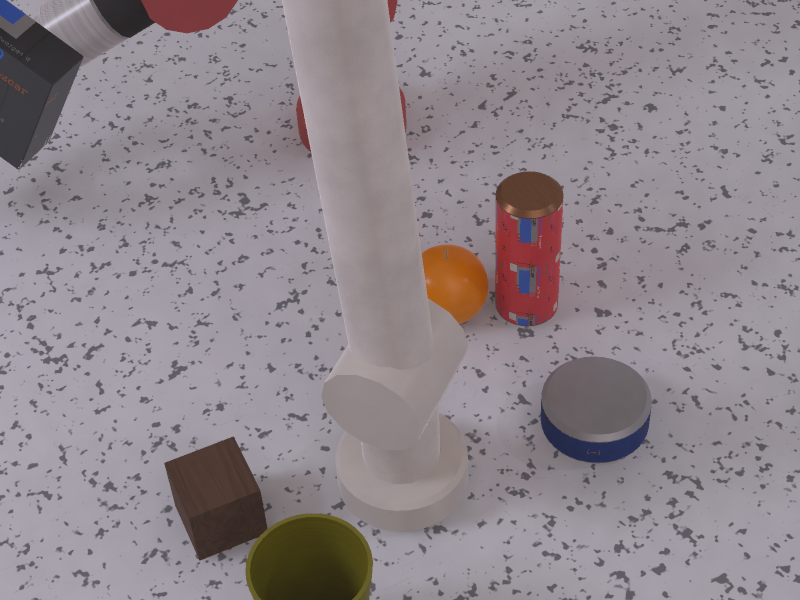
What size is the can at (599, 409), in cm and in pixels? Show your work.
Real span ~ 8.3 cm
Endpoints: (541, 407), (650, 412)
Apparent span = sqrt((650 - 541)**2 + (412 - 407)**2) = 109 px
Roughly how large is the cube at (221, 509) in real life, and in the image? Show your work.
Real span ~ 7.7 cm
Endpoints: (198, 450), (236, 545)
Apparent span = sqrt((236 - 198)**2 + (545 - 450)**2) = 102 px
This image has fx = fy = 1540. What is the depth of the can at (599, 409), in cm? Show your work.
Distance from the camera = focal length * real span / apparent span = 1540 * 8.3 / 109 = 117.3 cm
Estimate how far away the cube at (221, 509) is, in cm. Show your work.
Distance from the camera = focal length * real span / apparent span = 1540 * 7.7 / 102 = 116.3 cm
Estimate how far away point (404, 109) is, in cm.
143.4
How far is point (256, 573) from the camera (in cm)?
102.6
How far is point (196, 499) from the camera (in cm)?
111.4
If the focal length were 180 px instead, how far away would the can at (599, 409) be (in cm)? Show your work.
Distance from the camera = focal length * real span / apparent span = 180 * 8.3 / 109 = 13.7 cm
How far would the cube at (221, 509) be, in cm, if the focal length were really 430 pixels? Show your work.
Distance from the camera = focal length * real span / apparent span = 430 * 7.7 / 102 = 32.5 cm
